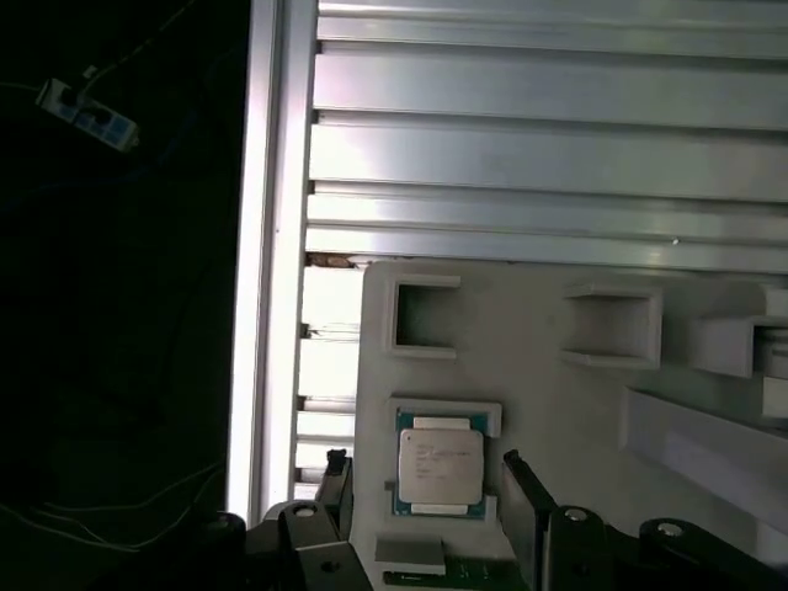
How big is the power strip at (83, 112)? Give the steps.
True size: about 24.8 cm
Edge pixels: (43, 90), (137, 142)
Apparent size = sqrt((137 - 43)^2 + (142 - 90)^2) = 107 px
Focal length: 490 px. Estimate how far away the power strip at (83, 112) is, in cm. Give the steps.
Depth = focal length * true size / apparent size = 490 * 24.8 / 107 = 113.6 cm
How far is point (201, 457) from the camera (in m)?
1.090
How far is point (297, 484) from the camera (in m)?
0.269
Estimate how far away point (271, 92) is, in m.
0.270
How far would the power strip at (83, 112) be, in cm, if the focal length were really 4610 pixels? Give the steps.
Depth = focal length * true size / apparent size = 4610 * 24.8 / 107 = 1068.5 cm
